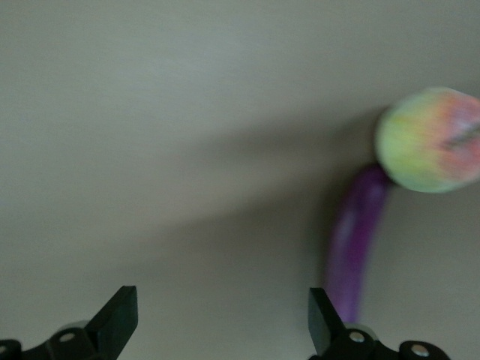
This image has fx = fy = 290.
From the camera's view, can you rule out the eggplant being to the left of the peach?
no
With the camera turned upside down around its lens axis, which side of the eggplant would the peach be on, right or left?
left
